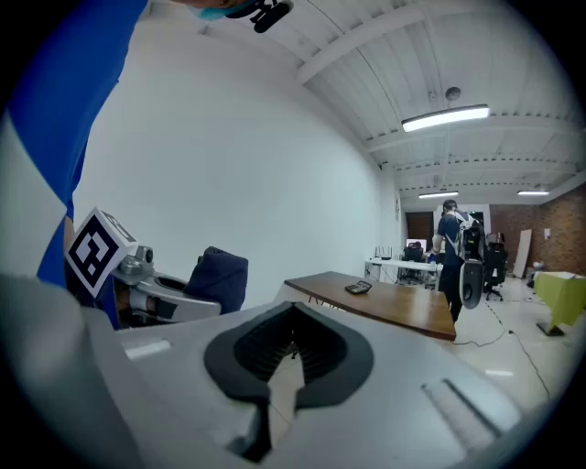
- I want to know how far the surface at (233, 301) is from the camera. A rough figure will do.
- Looks like 16 cm.
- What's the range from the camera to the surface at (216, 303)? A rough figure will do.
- It's 14 cm away.
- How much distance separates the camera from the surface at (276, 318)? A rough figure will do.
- The camera is 9 cm from the surface at (276, 318).
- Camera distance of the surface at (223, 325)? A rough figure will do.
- About 7 cm from the camera.
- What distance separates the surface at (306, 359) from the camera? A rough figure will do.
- It's roughly 8 cm from the lens.
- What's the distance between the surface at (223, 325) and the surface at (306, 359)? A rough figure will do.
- Around 7 cm.
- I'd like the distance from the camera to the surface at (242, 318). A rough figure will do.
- 8 cm from the camera.
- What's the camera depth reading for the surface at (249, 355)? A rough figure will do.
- Maybe 6 cm.
